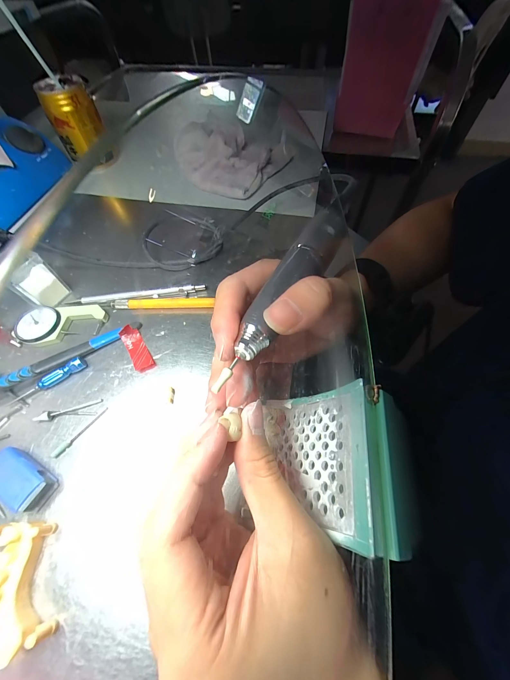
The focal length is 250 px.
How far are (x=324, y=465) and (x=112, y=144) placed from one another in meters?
0.491

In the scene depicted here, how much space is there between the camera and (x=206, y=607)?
0.277 feet

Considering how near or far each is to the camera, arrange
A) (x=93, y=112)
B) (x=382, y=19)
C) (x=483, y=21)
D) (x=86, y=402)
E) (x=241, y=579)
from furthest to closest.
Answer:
(x=483, y=21) → (x=382, y=19) → (x=93, y=112) → (x=86, y=402) → (x=241, y=579)

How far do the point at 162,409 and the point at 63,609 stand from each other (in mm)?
120

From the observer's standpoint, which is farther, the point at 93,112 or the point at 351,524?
the point at 93,112

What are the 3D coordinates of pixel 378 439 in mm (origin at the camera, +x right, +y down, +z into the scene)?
(64, 51, 132)

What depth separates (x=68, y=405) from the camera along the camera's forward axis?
20.5 cm

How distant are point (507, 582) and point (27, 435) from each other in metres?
0.382

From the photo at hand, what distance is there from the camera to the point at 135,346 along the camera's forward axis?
230mm

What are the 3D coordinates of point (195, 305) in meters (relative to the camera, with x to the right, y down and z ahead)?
(-0.058, -0.034, 0.248)

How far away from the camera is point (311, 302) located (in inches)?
4.73

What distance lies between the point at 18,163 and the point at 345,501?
1.647 ft

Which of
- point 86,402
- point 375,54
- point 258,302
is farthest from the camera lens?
point 375,54

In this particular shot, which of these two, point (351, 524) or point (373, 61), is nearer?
point (351, 524)

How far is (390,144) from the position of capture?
0.594 metres

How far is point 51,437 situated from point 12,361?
92 mm

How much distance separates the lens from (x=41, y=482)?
0.166 meters

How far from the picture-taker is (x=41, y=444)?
191 mm

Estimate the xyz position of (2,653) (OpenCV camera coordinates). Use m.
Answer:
(-0.126, 0.156, 0.126)

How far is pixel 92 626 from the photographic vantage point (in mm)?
143

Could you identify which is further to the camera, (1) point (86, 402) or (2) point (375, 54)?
(2) point (375, 54)

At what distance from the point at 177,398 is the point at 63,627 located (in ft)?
0.452

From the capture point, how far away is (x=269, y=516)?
0.355 feet
